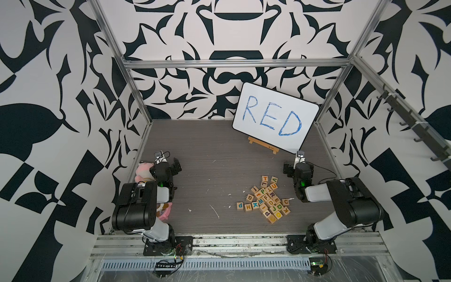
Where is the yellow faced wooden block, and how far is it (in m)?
(271, 219), 0.803 m
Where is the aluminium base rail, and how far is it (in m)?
(201, 245), 0.768 m
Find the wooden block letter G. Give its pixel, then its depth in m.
(249, 198), 0.859 m
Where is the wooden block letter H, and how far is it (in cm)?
(248, 206), 83.5 cm
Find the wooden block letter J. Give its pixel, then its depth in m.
(274, 209), 0.832 m
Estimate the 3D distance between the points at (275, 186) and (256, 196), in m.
0.114
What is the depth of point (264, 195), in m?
0.872
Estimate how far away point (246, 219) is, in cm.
82.8
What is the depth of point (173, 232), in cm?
69.8
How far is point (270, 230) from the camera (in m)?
0.803
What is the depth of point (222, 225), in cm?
81.4
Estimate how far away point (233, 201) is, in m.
0.881
